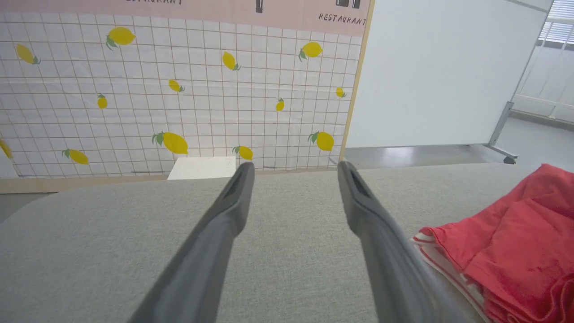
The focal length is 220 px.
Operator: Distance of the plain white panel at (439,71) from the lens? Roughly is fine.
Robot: I'd say 1102 millimeters.
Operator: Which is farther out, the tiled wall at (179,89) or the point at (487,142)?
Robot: The point at (487,142) sits farther back.
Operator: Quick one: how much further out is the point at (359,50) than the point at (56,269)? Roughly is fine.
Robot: 587 millimeters farther.
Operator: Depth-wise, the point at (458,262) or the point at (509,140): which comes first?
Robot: Looks like the point at (458,262).
